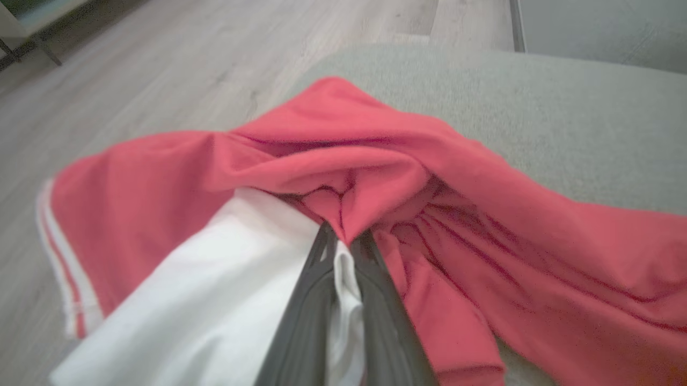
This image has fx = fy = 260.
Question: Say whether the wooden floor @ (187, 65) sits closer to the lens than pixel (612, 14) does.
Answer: No.

